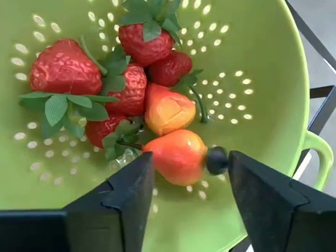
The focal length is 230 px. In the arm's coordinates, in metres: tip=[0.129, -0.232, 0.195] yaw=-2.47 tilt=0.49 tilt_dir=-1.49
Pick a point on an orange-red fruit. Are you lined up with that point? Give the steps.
Orange-red fruit: at (175, 155)
Spot straight below the gripper: (187, 161)
Gap right in the picture ~ -0.005 m
Gap up in the picture ~ 0.003 m
Picture right, in the arm's axes = (cos(yaw), sin(yaw)) = (cos(-2.47), sin(-2.47)) = (-0.783, -0.622)
Picture up, in the arm's axes = (-sin(yaw), cos(yaw)) = (0.622, -0.783)
Move = gap right * picture right + gap up * picture up = -0.005 * (-0.783, -0.622) + 0.003 * (0.622, -0.783) = (0.006, 0.001) m
Target = tip + move = (0.129, -0.232) + (0.006, 0.001) = (0.135, -0.231) m
Distance to move = sqrt(0.006**2 + 0.001**2) = 0.006 m
Lined up (within 0.02 m)? 0.006 < 0.02, so yes
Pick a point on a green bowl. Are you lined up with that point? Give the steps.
Green bowl: at (267, 105)
Spot straight below the gripper: (187, 161)
Gap right in the picture ~ 0.048 m
Gap up in the picture ~ 0.030 m
Picture right, in the arm's axes = (cos(yaw), sin(yaw)) = (cos(-2.47), sin(-2.47)) = (-0.783, -0.622)
Picture up, in the arm's axes = (-sin(yaw), cos(yaw)) = (0.622, -0.783)
Move = gap right * picture right + gap up * picture up = 0.048 * (-0.783, -0.622) + 0.030 * (0.622, -0.783) = (-0.019, -0.053) m
Target = tip + move = (0.129, -0.232) + (-0.019, -0.053) = (0.110, -0.285) m
Distance to move = sqrt((-0.019)**2 + (-0.053)**2) = 0.056 m
Lined up (within 0.02 m)? 0.056 >= 0.02, so no
